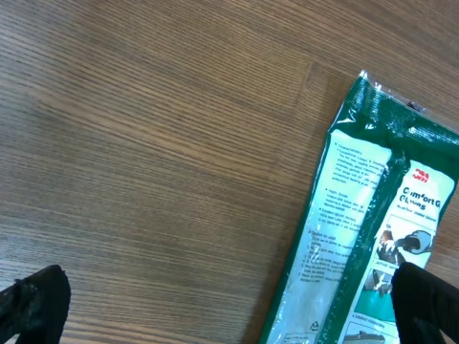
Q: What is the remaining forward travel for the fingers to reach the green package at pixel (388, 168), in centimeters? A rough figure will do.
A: 15 centimeters
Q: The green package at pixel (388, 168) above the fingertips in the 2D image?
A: yes
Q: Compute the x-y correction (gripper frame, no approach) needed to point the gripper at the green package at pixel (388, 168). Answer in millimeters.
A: right: 124 millimeters; down: 31 millimeters
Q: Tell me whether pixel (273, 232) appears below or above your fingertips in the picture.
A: above
